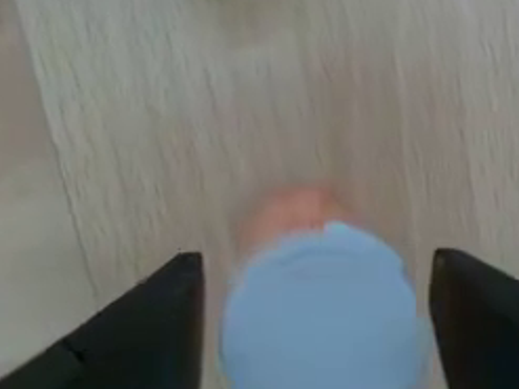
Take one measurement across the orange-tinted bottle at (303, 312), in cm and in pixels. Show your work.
Physical span ≈ 2.6 cm
Endpoints: (229, 296), (428, 339)
Span in the image = √((428 − 229)² + (339 − 296)²) = 204 px
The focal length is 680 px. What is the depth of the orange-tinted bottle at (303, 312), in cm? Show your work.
Depth = focal length × physical span / span in the image = 680 × 2.6 / 204 = 8.7 cm
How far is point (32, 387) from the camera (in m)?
0.064
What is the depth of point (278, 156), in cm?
14.4
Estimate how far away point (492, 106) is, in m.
0.141
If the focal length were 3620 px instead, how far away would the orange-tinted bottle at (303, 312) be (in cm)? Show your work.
Depth = focal length × physical span / span in the image = 3620 × 2.6 / 204 = 46.1 cm
